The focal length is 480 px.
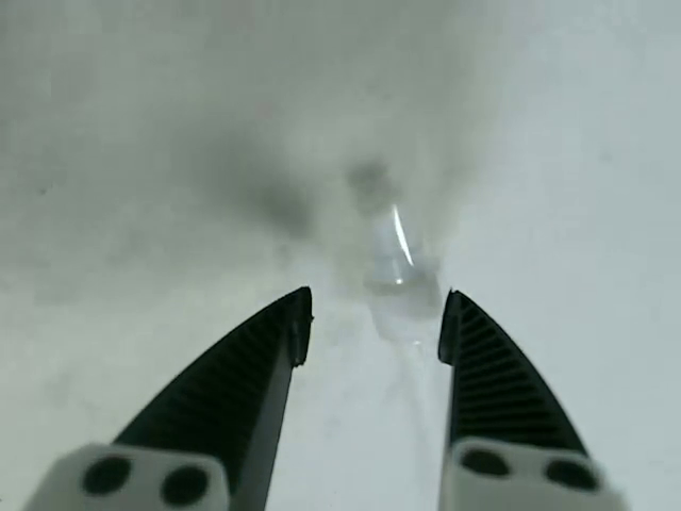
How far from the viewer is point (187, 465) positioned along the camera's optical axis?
0.073 m

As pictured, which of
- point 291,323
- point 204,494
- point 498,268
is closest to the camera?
point 204,494

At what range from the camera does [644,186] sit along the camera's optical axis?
167 millimetres

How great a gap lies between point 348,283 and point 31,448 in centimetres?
12.1

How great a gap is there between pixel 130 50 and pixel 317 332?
100 mm

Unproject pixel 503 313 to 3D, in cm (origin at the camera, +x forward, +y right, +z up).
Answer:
(17.7, 5.7, -2.1)

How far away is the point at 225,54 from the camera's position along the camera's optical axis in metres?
0.126

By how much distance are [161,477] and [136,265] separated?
88 millimetres

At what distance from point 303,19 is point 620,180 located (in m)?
0.117

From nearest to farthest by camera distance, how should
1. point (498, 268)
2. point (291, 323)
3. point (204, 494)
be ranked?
1. point (204, 494)
2. point (291, 323)
3. point (498, 268)

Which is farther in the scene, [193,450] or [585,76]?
[585,76]

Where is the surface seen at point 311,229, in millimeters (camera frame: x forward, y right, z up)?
(150, -12, 8)

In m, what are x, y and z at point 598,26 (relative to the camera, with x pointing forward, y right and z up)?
(0.143, 0.074, 0.068)

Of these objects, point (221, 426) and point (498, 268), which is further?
point (498, 268)

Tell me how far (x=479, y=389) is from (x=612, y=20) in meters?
0.119

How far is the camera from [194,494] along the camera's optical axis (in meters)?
0.070

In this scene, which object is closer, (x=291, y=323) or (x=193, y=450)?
(x=193, y=450)

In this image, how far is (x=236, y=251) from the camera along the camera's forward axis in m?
0.149

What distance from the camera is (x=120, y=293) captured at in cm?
14.7

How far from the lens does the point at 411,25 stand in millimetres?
132

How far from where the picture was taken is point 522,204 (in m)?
0.161

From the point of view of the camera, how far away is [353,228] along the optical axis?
15.3cm

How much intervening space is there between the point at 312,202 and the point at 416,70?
4.9 centimetres
